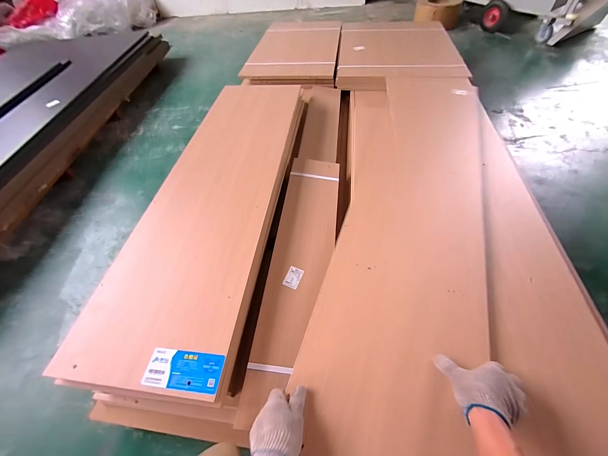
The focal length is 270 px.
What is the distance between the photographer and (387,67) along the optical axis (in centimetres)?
151.9

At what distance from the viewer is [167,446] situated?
0.715 m

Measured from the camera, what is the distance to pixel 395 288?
0.654 m

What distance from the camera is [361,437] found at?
48.5cm

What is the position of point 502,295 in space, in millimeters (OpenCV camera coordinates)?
(496, 168, 664)

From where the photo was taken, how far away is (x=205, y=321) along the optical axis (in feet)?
2.023

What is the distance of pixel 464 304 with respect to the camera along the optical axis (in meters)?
0.623

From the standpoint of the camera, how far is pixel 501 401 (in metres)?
0.430

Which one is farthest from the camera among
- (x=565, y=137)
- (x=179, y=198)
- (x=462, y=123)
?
(x=565, y=137)

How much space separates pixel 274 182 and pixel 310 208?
14.5 cm

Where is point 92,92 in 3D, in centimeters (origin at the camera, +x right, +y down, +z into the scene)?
(-120.0, -77.2, 150.7)

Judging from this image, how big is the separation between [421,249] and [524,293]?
0.253 meters

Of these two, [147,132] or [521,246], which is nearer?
[521,246]

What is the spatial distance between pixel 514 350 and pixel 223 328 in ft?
2.141

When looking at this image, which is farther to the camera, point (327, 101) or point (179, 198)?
point (327, 101)

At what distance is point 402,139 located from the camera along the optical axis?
3.515 feet

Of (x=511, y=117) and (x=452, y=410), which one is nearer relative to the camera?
(x=452, y=410)

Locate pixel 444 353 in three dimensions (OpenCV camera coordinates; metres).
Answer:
(0.293, 0.261, 0.554)

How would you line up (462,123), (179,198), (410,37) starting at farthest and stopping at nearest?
(410,37), (462,123), (179,198)

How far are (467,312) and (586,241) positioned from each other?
869mm

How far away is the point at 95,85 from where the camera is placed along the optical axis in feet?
4.997

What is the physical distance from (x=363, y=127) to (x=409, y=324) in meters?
0.795

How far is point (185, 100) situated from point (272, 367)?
192.6cm
